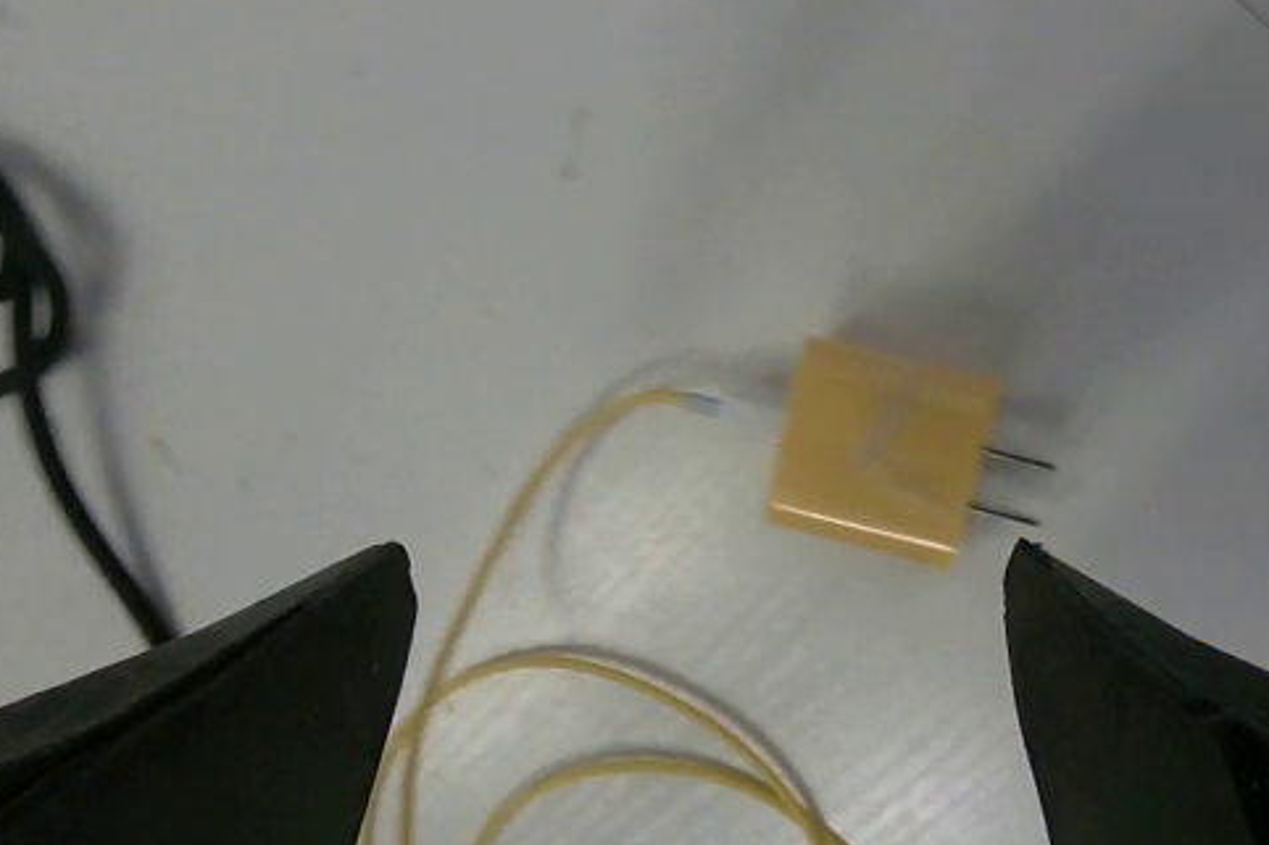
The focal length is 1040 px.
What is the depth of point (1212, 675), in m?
0.095
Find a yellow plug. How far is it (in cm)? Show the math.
Pixel: (885, 435)
Edge pixels: (889, 552), (933, 365)
Size in the image = √((933 − 889)² + (552 − 365)²) = 192 px
Real size ≈ 4.1 cm
Depth = focal length × real size / size in the image = 1040 × 4.1 / 192 = 22.2 cm
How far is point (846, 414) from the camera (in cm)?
22.2
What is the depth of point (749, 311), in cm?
24.7
